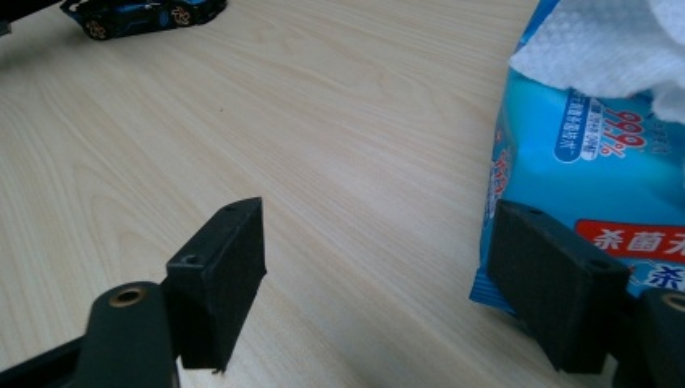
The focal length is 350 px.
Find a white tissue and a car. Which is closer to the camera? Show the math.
White tissue: pixel (605, 47), depth ≈ 11.0 cm
Car: pixel (110, 20), depth ≈ 33.9 cm
Compare the depths: 11.0 < 33.9
Closer to the camera: white tissue
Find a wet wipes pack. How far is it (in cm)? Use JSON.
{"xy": [588, 156], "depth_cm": 9.3}
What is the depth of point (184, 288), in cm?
6.5
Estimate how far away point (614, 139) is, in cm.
9.4
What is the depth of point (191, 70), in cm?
28.6
